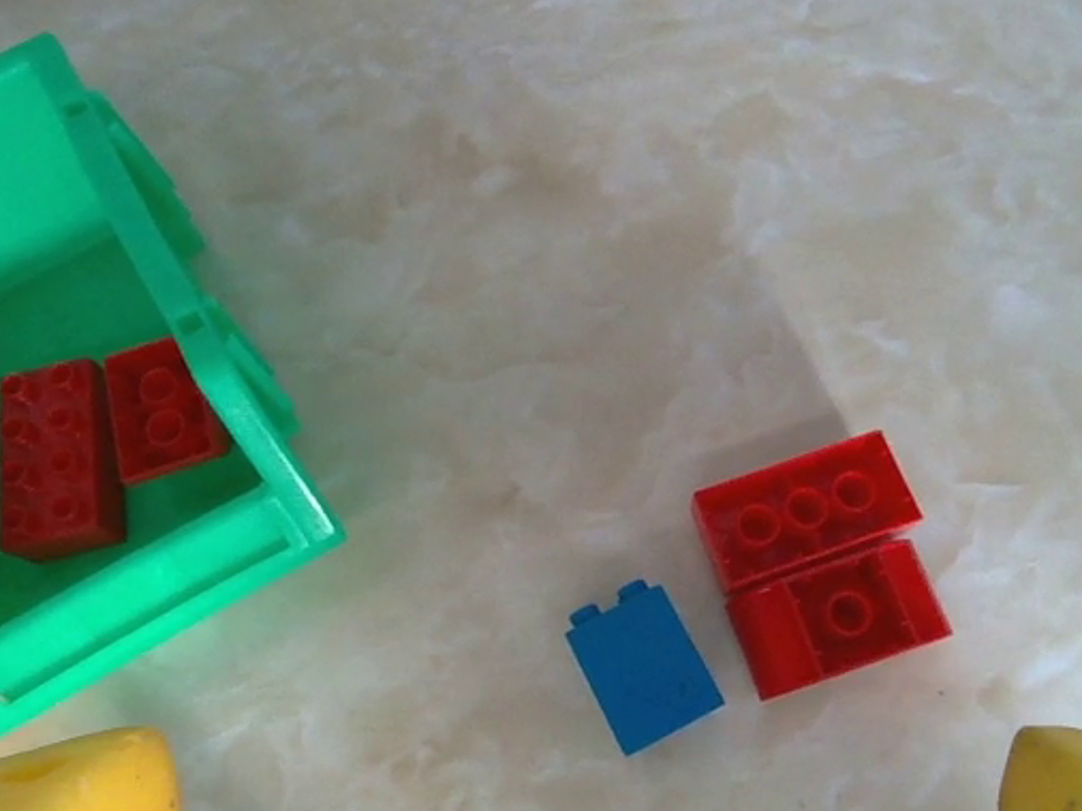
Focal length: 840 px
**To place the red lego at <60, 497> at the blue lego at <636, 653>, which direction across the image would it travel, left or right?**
right

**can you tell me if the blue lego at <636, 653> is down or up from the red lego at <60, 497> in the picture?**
down

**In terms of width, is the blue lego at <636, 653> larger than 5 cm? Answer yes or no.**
no

